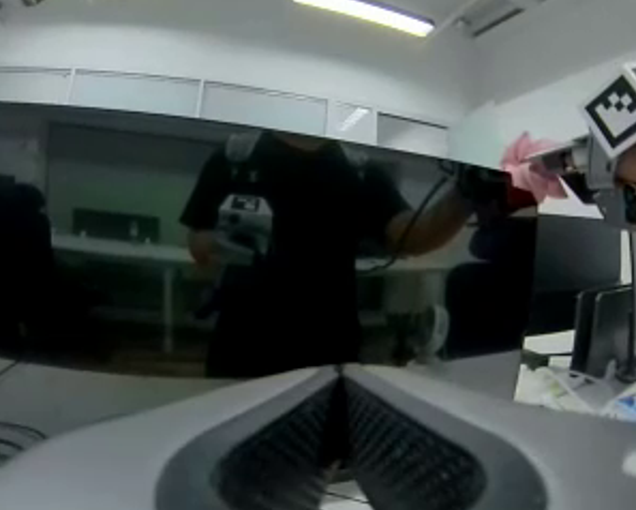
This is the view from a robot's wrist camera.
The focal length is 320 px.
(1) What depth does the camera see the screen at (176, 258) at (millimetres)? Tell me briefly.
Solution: The screen at (176, 258) is at a depth of 262 mm.
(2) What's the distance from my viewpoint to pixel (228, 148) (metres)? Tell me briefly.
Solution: The z-distance from the camera to pixel (228, 148) is 0.262 m.
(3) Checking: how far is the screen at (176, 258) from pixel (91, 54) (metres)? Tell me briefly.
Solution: A string stretched from the screen at (176, 258) to pixel (91, 54) would measure 3.185 m.
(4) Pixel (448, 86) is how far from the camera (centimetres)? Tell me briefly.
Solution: The distance from the camera to pixel (448, 86) is 314.7 cm.
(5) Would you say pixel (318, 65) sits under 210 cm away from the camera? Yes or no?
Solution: No
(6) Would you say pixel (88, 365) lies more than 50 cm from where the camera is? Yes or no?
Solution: No
